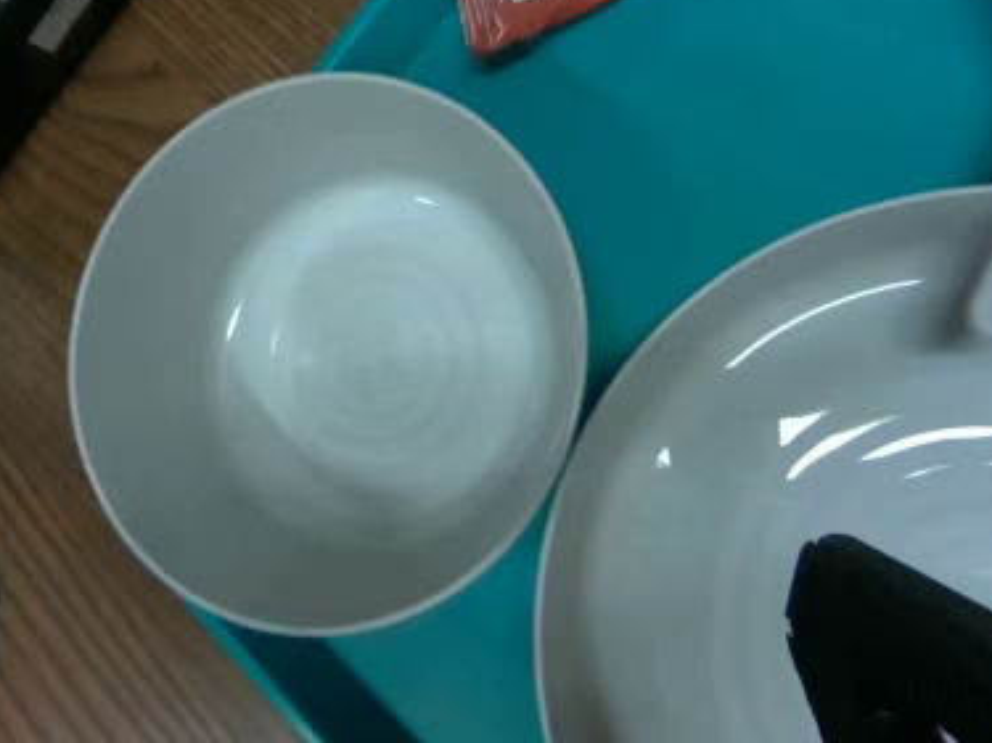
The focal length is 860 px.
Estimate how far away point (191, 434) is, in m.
0.223
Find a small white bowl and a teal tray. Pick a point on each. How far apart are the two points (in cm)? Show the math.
Small white bowl: at (329, 334), depth: about 23.0 cm
Teal tray: at (810, 80), depth: about 20.8 cm
Difference in the image plane: about 13.4 cm
Depth difference = 23.0 - 20.8 = 2.2 cm
Distance = sqrt(difference in the image plane^2 + depth difference^2) = sqrt(13.4^2 + 2.2^2) = 13.6 cm
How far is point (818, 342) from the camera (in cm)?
19.0
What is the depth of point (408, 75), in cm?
24.0
